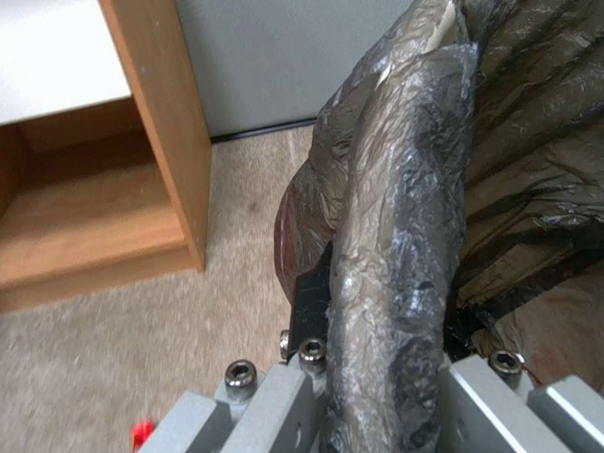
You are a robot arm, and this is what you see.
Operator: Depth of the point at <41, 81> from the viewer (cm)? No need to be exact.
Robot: 39 centimetres.
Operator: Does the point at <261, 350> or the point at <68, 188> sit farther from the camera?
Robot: The point at <68, 188>.
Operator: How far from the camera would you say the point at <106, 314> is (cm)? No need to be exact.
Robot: 63 centimetres.
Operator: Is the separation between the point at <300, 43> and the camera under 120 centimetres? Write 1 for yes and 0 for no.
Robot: 1
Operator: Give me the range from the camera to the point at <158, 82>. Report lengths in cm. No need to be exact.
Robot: 54 centimetres.
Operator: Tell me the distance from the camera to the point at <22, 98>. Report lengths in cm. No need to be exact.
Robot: 40 centimetres.
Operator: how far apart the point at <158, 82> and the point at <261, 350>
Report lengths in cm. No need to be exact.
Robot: 32 centimetres.
